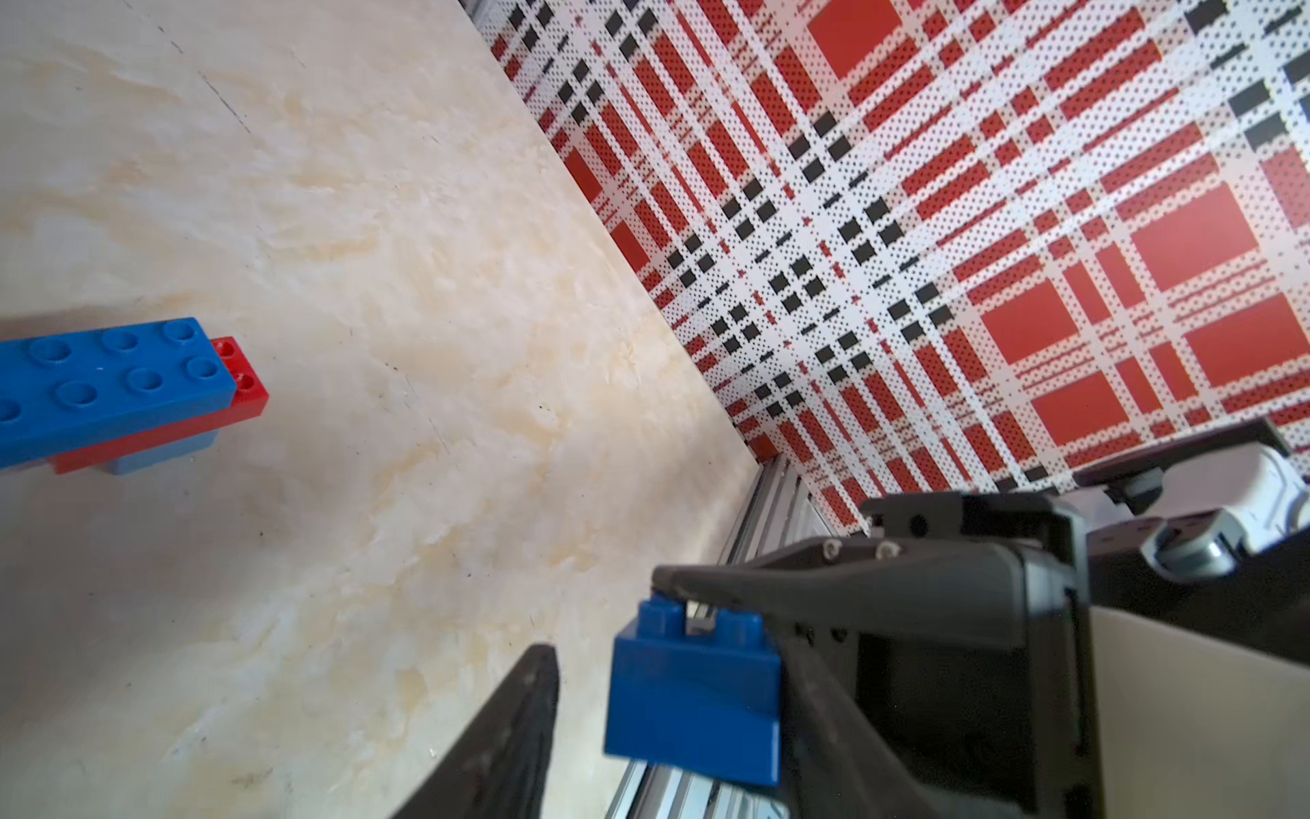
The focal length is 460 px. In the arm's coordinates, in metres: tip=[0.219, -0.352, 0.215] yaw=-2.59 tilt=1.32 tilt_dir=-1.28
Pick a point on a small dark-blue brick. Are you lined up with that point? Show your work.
Small dark-blue brick: pixel (692, 699)
Going straight down, the gripper lands at: (337, 764)
Error right in the picture ≈ 0.002 m
Error up in the picture ≈ -0.007 m (measured parallel to the ground, though from here the point appears above the landing spot)
Picture right, in the arm's axes = (cos(yaw), sin(yaw)) = (cos(-2.59), sin(-2.59)) = (-0.852, -0.524)
Picture up, in the arm's axes = (-sin(yaw), cos(yaw)) = (0.524, -0.852)
Move = error right · picture right + error up · picture up = 0.002 · (-0.852, -0.524) + (-0.007) · (0.524, -0.852) = (-0.005, 0.005) m
New position = tip + move = (0.219, -0.352) + (-0.005, 0.005) = (0.214, -0.347) m
Length of the move = √((-0.005)² + 0.005²) = 0.007 m
Lined up (within 0.02 m)? 0.007 < 0.02, so yes
